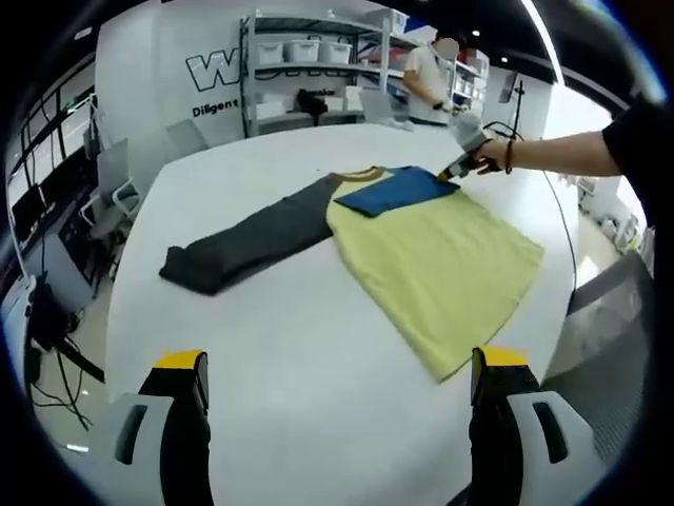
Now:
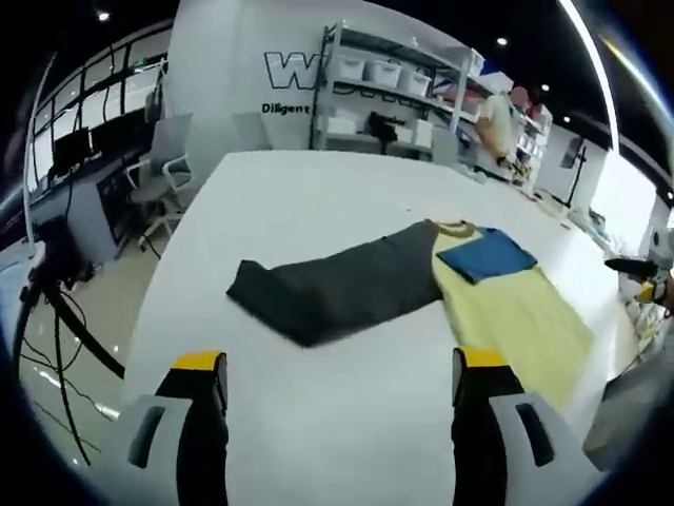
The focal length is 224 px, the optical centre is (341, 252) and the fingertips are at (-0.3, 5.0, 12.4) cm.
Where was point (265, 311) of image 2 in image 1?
[184, 278]
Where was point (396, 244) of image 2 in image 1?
[295, 200]
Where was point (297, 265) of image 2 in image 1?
[208, 238]
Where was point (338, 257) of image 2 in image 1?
[243, 223]
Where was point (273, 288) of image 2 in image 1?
[189, 260]
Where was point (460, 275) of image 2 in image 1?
[358, 213]
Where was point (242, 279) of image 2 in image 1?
[169, 262]
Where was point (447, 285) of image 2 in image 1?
[338, 223]
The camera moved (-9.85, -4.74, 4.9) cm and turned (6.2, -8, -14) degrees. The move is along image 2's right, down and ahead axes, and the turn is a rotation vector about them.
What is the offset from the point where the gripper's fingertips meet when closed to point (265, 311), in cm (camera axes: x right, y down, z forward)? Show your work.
In image 1: (184, 278)
Lens distortion: too large to triangulate
Depth by eye ≈ 21.7 cm
Right of the camera ≈ -7.9 cm
Down from the camera ≈ 6.1 cm
Offset = (right, down, depth) − fingertips = (-7.9, 6.1, 21.7) − (-0.3, 5.0, 12.4) = (-7.6, 1.1, 9.3) cm
Between the fingers? no
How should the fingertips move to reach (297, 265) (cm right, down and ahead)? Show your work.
In image 1: (208, 238)
Lens distortion: too large to triangulate
Depth by eye ≈ 28.2 cm
Right of the camera ≈ -5.7 cm
Down from the camera ≈ 1.6 cm
Offset = (right, down, depth) − fingertips = (-5.7, 1.6, 28.2) − (-0.3, 5.0, 12.4) = (-5.4, -3.4, 15.8) cm
Between the fingers? no
